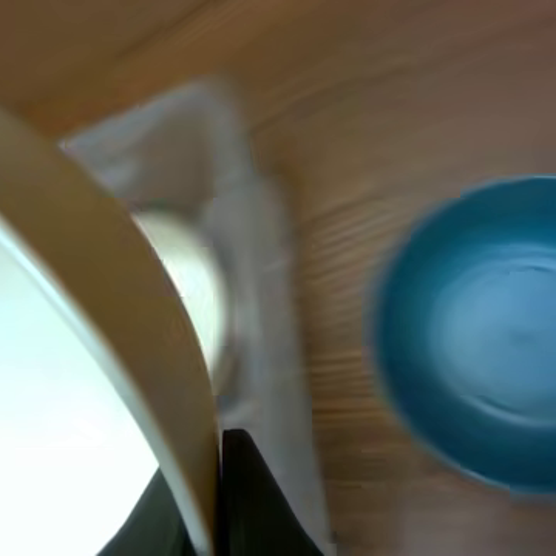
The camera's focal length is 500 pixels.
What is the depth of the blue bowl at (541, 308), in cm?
28.1
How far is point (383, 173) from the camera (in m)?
0.382
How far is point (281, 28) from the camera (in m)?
0.454
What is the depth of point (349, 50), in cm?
41.6
